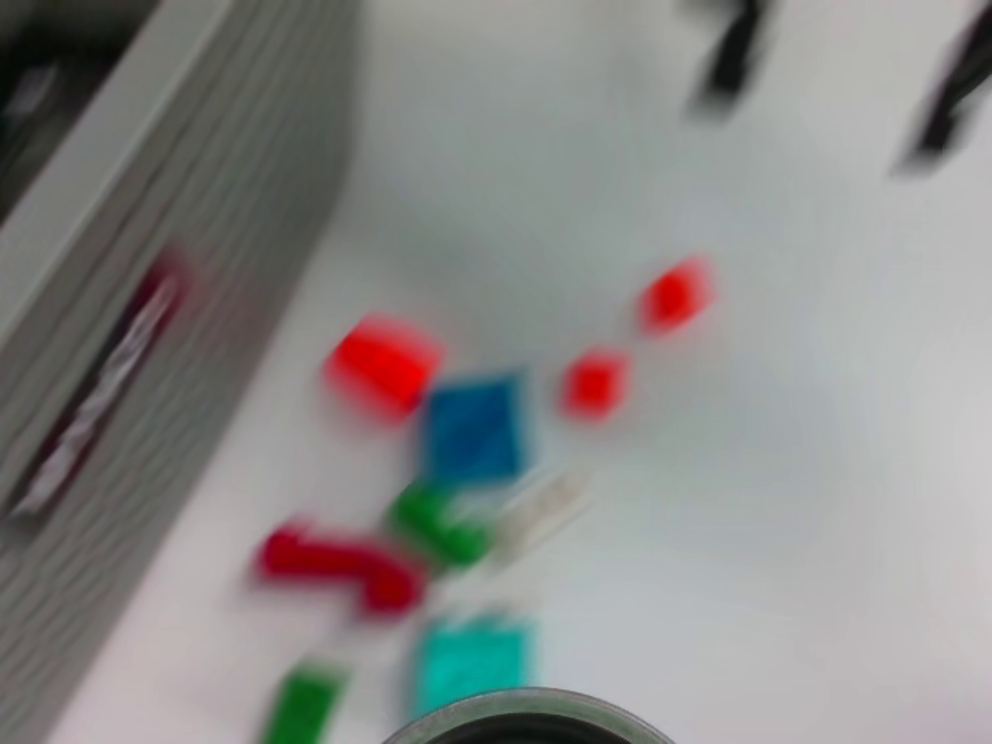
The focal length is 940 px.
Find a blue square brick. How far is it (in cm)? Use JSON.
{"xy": [473, 448], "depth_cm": 29.6}
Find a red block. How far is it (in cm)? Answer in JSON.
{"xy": [597, 375], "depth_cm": 31.8}
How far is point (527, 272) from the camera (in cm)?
33.4
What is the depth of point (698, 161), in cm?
36.2
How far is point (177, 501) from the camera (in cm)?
26.6
